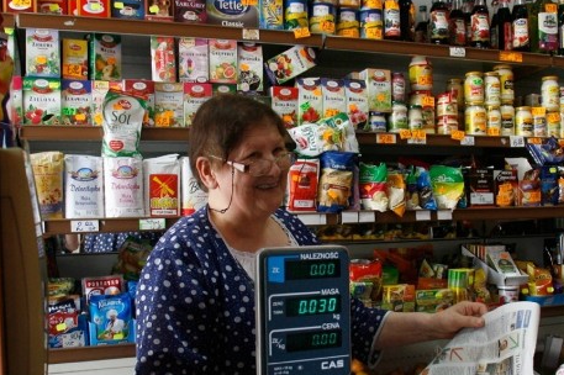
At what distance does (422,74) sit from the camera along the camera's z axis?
3.12m

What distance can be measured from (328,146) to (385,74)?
1.71 ft

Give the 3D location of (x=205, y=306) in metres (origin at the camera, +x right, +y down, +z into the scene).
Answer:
(-0.18, 0.28, 1.51)

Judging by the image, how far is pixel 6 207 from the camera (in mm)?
731

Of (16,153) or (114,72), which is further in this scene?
(114,72)

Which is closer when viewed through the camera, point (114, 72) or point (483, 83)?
point (114, 72)

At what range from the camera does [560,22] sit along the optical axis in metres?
3.40

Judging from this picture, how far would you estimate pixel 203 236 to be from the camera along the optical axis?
1.60m

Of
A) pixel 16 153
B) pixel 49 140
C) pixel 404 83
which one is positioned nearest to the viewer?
pixel 16 153

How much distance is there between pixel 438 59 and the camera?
3328 mm

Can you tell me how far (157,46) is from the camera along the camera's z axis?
8.86 ft

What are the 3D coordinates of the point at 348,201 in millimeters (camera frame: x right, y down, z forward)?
(298, 65, 2867)

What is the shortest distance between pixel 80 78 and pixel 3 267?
6.72ft

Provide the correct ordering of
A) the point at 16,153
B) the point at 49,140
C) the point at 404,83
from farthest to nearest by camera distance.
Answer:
the point at 404,83
the point at 49,140
the point at 16,153

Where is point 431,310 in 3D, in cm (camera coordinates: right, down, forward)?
(72, 59, 304)

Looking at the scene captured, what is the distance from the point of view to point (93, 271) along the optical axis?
302 cm

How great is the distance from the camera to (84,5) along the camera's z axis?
8.42 ft

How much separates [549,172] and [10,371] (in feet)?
10.0

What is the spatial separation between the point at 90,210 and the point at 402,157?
159 centimetres

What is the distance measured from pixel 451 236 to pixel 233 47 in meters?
1.62

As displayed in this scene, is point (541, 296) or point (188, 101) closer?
point (188, 101)

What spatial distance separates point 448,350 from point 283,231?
57 centimetres

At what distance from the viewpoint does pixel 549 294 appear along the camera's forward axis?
3248mm
